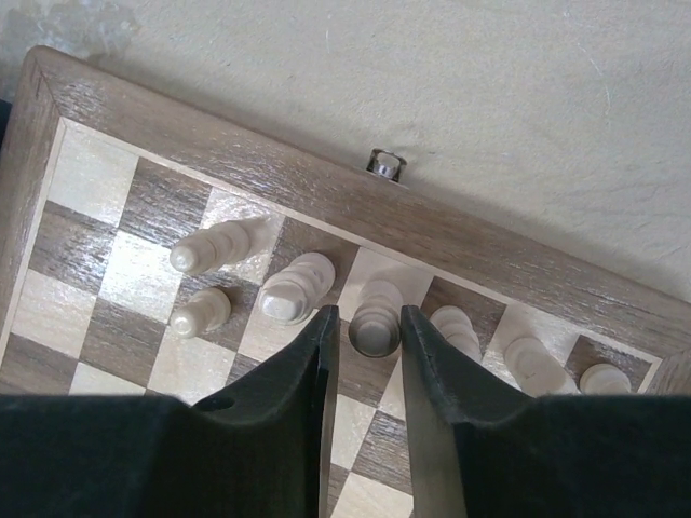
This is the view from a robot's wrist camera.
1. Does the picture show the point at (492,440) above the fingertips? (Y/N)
N
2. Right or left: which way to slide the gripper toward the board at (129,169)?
left
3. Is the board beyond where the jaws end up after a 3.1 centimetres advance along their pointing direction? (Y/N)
Y
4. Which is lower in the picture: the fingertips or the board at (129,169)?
the fingertips
